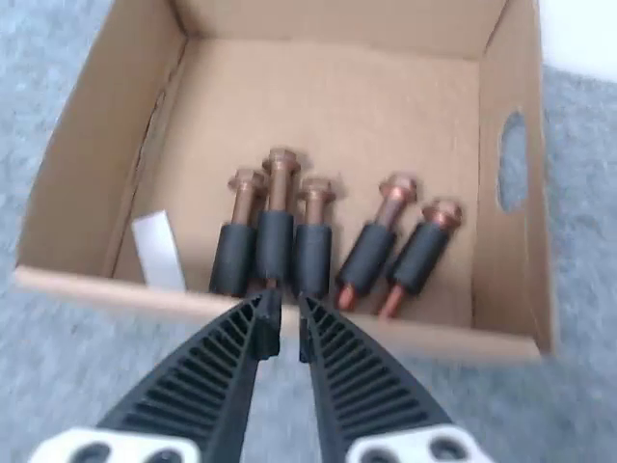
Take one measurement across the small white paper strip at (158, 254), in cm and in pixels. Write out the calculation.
Real span ≈ 1.9 cm
Endpoints: (140, 260), (177, 249)
Span in the image = sqrt((177 - 140)^2 + (260 - 249)^2) = 39 px
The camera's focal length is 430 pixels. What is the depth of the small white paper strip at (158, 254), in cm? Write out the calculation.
Depth = focal length * real span / span in the image = 430 * 1.9 / 39 = 20.9 cm
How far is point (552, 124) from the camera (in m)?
0.253
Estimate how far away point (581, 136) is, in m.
0.250
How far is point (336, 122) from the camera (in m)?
0.253
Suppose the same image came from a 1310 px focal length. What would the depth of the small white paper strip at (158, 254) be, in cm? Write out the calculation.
Depth = focal length * real span / span in the image = 1310 * 1.9 / 39 = 63.8 cm
